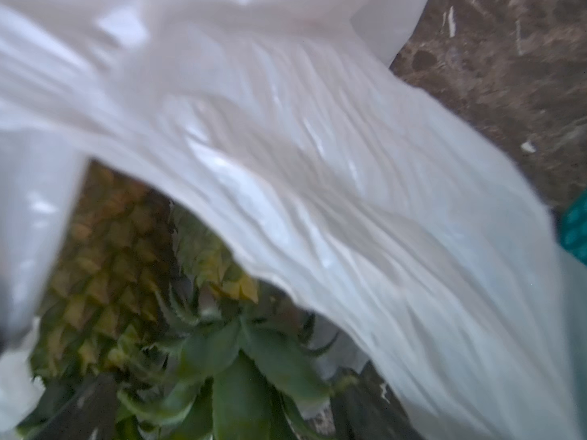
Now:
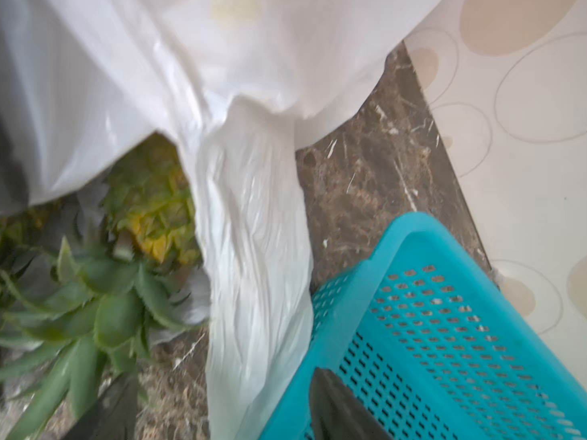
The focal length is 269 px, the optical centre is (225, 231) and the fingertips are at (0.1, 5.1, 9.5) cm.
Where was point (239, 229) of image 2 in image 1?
[335, 204]
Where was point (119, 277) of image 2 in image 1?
[213, 348]
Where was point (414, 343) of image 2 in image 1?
out of view
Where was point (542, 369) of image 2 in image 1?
out of view
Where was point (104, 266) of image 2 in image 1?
[199, 338]
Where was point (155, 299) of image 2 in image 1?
[272, 357]
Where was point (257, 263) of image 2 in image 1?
[410, 241]
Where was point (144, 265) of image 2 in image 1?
[244, 315]
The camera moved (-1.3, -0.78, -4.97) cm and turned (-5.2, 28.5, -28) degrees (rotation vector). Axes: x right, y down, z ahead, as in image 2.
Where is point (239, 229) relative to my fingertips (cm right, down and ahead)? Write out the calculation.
Match in image 1: (335, 204)
Lens distortion: small
Without the rotation = (335, 204) rotated by (5.2, -28.5, 28) degrees = (206, 203)
Parallax in x = 206 - 239 = -33 px
Pixels from centre = 206 - 225 = -19 px
Depth = (focal length · move right - pixels from centre · move ahead) / parallax = (269 · (-1.3) - (-19) · (-4.97)) / (-33) = (-349.7 - 94.43) / (-33) = -444.13 / (-33) = 13.5 cm
Right of the camera = (x - centre x) · depth / focal length = (239 - 225) · 13.5 / 269 = 0.7 cm
Down from the camera = (y - centre y) · depth / focal length = (229 - 231) · 13.5 / 269 = -0.1 cm
Offset = (right, down, depth) - fingertips = (0.7, -0.1, 13.5) - (0.1, 5.1, 9.5) = (0.6, -5.2, 4.0) cm
Between the fingers? no
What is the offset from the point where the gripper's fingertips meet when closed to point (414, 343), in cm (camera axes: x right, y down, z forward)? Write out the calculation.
Match in image 1: out of view, so can't triangulate
Depth by eye ≈ 25.5 cm
Right of the camera ≈ 18.0 cm
Down from the camera ≈ 9.9 cm
Offset = (right, down, depth) - fingertips = (18.0, 9.9, 25.5) - (0.1, 5.1, 9.5) = (17.9, 4.8, 16.0) cm
Between the fingers? no
